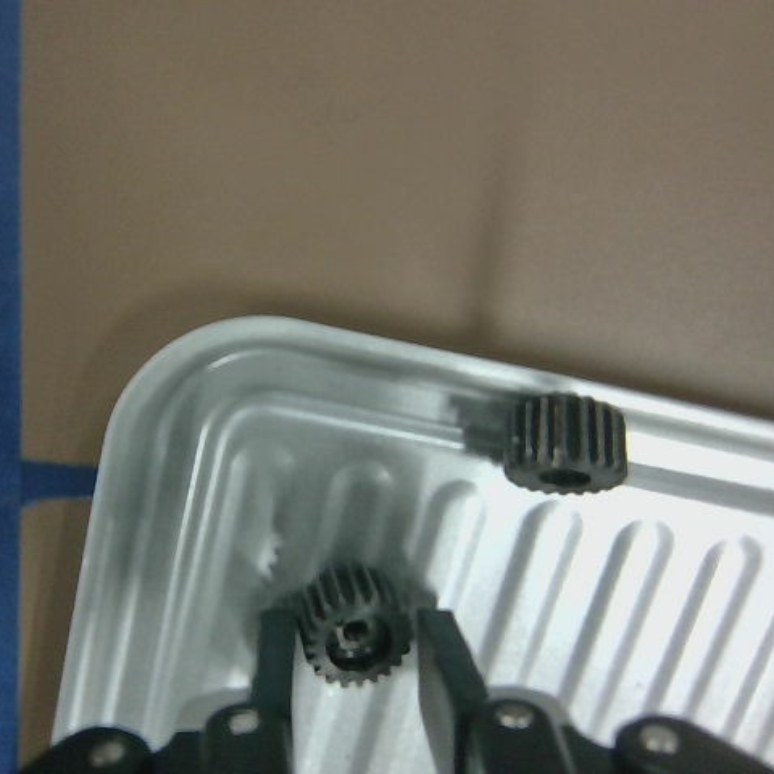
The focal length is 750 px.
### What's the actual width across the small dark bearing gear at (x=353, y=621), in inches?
0.8 in

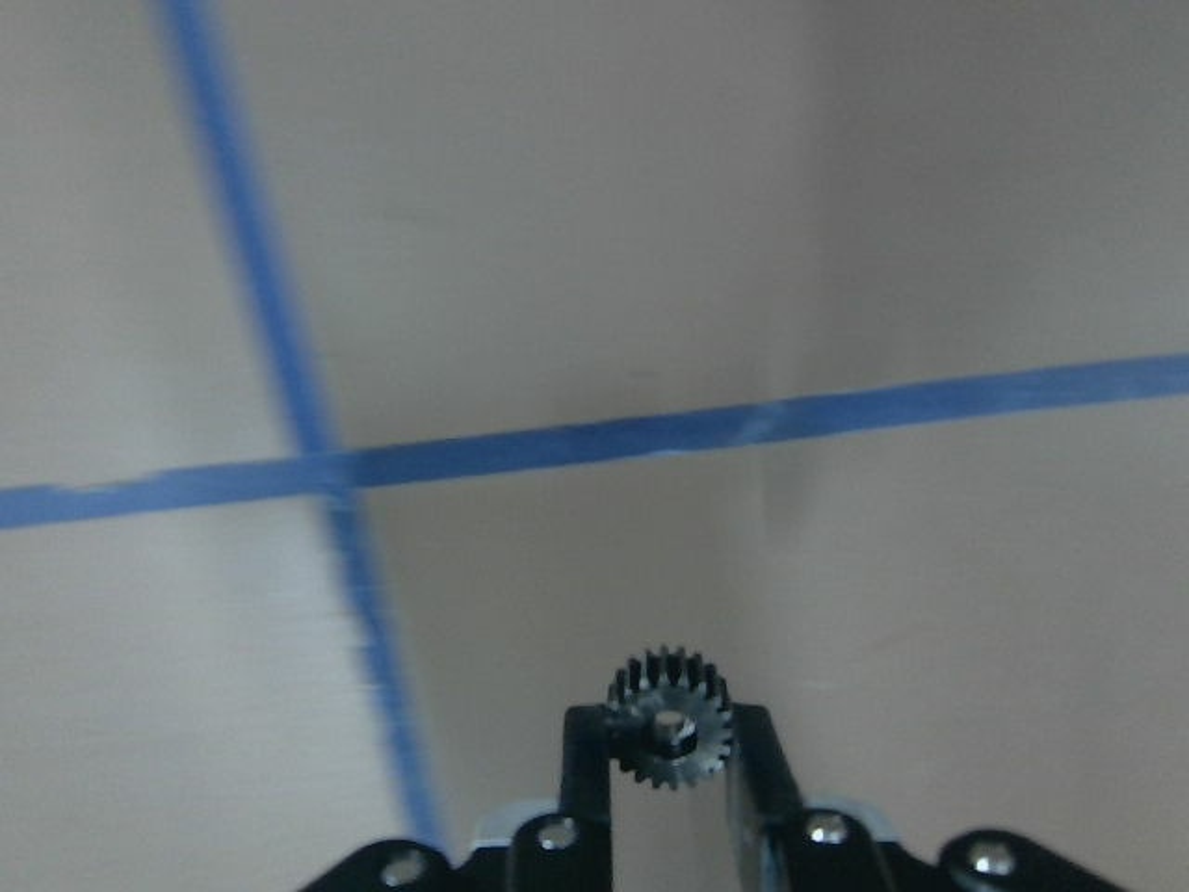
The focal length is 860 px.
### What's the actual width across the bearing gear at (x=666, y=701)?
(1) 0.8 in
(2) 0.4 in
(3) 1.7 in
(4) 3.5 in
(1) 0.8 in

